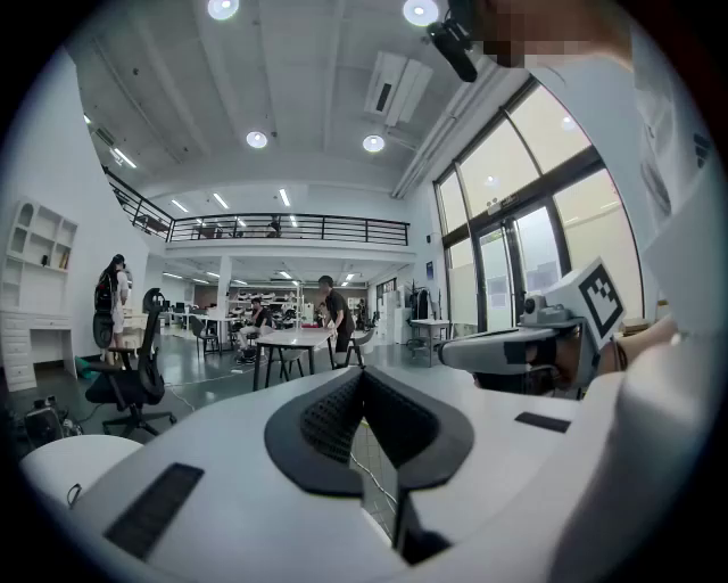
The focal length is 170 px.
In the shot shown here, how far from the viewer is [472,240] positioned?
2.920m

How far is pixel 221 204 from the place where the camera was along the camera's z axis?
4.768 metres

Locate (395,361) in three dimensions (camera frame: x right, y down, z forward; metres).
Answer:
(0.612, 1.373, 2.926)

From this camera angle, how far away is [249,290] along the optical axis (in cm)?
396.5

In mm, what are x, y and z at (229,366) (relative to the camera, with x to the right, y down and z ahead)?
(-2076, 1257, 2142)

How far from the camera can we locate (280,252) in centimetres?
387.4

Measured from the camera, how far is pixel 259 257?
3.928 meters

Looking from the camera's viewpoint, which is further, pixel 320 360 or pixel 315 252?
pixel 315 252

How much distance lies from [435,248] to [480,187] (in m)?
1.649

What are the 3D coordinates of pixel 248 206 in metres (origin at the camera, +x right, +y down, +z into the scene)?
(-4.115, -2.898, 5.236)

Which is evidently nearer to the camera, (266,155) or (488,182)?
(488,182)

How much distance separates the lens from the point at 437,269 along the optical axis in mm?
3686

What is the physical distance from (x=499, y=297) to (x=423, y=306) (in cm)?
158.4

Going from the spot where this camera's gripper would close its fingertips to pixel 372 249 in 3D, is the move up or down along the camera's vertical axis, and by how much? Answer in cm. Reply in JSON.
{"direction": "up", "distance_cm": 99.3}

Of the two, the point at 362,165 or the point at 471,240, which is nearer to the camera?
the point at 471,240

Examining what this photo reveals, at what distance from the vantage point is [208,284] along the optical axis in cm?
526.8

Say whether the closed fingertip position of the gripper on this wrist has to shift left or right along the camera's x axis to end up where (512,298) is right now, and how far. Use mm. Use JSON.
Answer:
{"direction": "right", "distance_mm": 2403}

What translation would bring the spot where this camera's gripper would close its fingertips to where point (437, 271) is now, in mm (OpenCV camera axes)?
(1710, -385, 3570)

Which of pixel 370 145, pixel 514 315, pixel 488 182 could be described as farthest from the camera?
pixel 370 145

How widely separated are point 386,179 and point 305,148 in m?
2.447

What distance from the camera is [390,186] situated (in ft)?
14.988

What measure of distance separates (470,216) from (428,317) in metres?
2.292

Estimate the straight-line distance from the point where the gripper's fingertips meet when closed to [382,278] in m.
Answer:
6.075

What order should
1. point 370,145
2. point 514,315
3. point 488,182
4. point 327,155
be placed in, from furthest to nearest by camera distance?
1. point 327,155
2. point 370,145
3. point 488,182
4. point 514,315

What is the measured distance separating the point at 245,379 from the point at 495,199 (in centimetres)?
490.0

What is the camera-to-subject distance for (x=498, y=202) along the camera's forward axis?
2313mm

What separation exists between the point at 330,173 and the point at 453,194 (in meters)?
3.226
